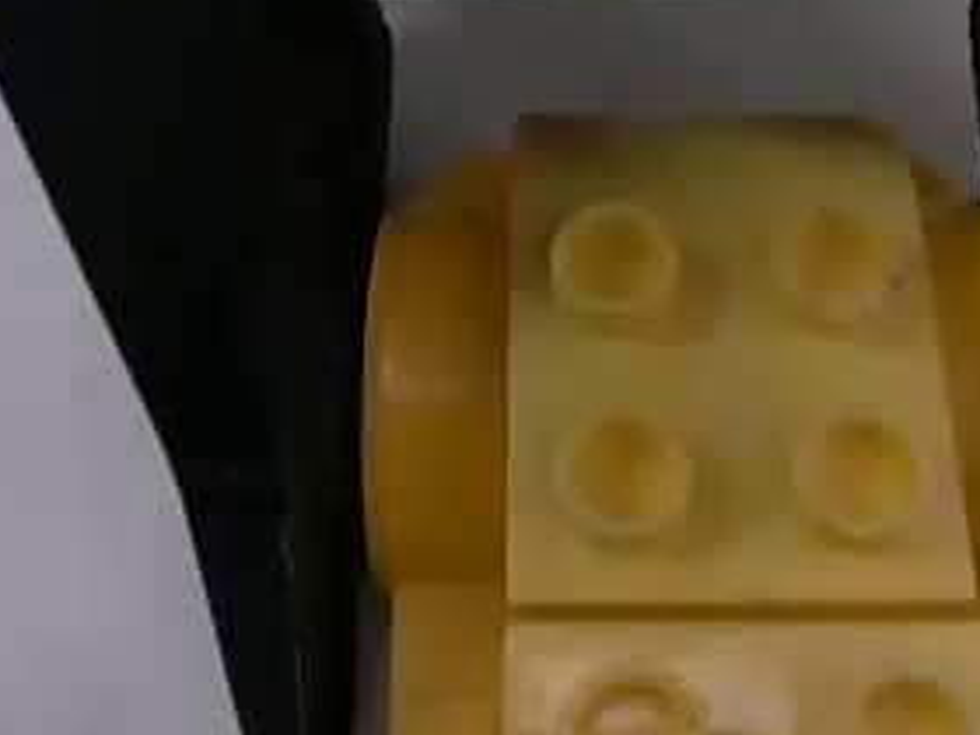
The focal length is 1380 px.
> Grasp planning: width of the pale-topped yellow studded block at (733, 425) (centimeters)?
3.1 cm
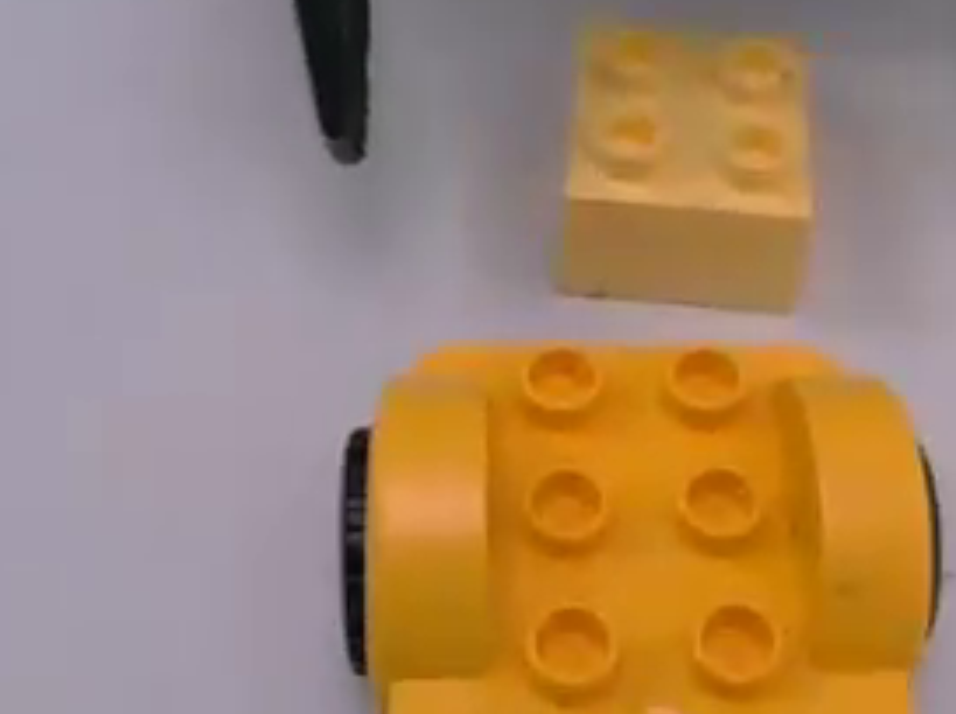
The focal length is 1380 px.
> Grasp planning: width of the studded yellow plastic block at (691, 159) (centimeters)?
3.1 cm
